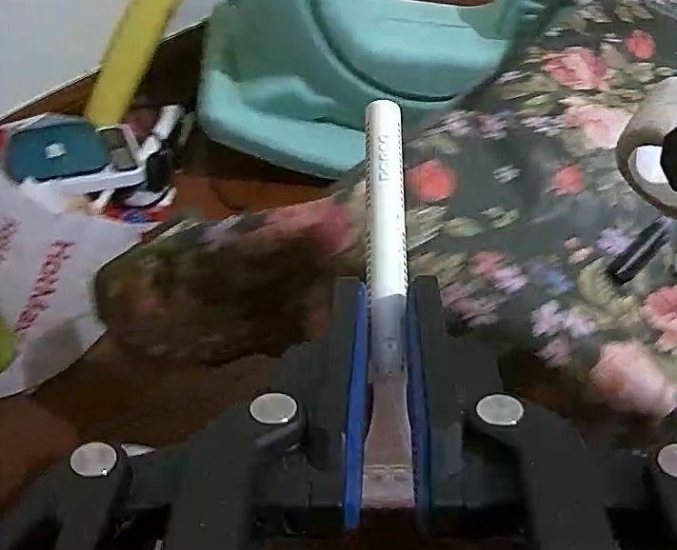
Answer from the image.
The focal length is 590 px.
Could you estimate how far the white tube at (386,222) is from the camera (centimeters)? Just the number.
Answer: 12.7
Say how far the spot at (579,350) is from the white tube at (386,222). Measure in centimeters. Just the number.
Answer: 17.4
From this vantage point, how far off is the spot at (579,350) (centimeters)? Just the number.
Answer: 25.9
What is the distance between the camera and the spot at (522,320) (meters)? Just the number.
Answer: 0.266
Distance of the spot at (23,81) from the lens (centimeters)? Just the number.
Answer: 72.4
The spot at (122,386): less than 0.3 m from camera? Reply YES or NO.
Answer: NO
